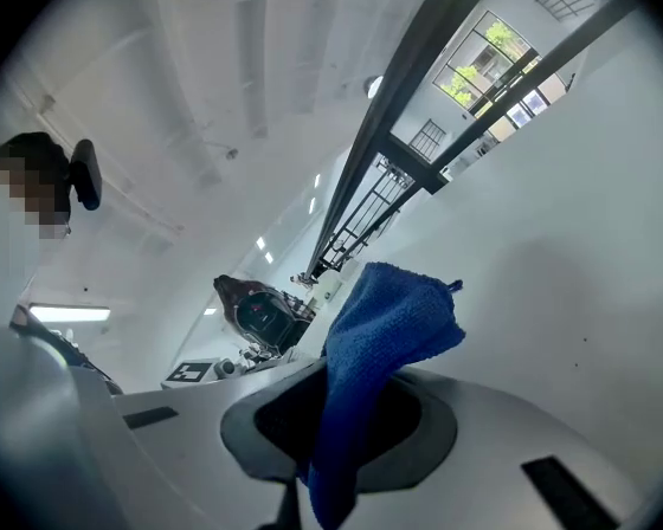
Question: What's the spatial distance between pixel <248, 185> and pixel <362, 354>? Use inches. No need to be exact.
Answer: 162 in

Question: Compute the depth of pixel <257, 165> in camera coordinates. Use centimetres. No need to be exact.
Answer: 341 cm

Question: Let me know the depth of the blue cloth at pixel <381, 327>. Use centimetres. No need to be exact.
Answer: 8 cm

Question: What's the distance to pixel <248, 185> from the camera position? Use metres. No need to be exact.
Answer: 3.39 m

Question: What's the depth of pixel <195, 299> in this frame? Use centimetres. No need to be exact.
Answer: 308 cm

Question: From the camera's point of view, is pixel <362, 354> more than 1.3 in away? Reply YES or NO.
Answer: YES

